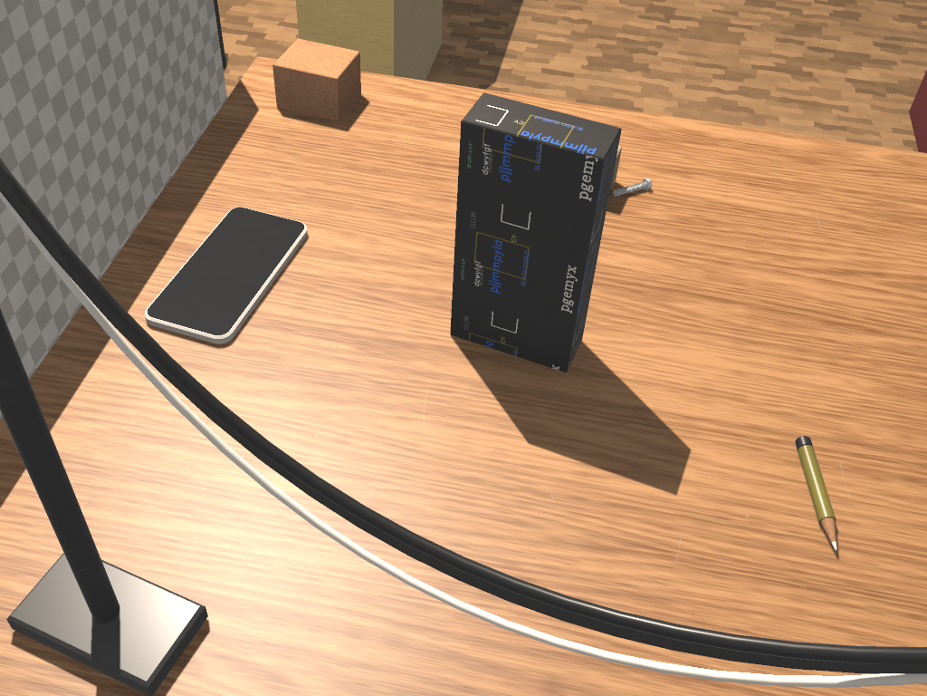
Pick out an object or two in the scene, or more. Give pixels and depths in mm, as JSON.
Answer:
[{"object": "bolt", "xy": [634, 188], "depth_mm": 861}, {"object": "phone", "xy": [226, 275], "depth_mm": 752}]

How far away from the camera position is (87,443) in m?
0.642

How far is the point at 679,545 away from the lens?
0.608 metres

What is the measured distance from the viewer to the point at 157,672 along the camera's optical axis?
0.520m

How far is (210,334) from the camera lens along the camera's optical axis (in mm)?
707

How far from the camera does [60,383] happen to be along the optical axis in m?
0.678

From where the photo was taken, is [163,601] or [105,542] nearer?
[163,601]

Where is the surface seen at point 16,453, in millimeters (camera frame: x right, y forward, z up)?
(-291, 634, -69)

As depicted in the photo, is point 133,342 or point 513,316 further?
point 513,316

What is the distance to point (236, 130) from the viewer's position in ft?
2.972

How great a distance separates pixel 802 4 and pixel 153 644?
276.5 cm

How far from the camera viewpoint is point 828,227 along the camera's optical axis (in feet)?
2.770

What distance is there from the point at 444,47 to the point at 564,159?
203.8cm

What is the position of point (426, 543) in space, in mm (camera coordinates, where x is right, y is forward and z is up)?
(-13, 355, -71)

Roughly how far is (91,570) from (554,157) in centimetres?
34.8

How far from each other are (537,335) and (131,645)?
1.090 ft

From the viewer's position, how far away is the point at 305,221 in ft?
2.678

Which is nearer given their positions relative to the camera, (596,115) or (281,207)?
(281,207)
